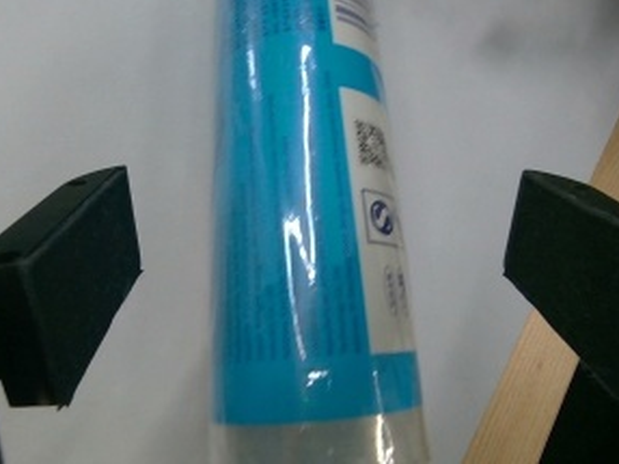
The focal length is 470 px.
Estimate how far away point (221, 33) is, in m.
0.166
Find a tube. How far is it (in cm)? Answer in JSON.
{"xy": [298, 214], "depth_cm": 12.5}
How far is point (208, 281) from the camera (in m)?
0.172
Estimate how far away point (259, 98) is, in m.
0.141
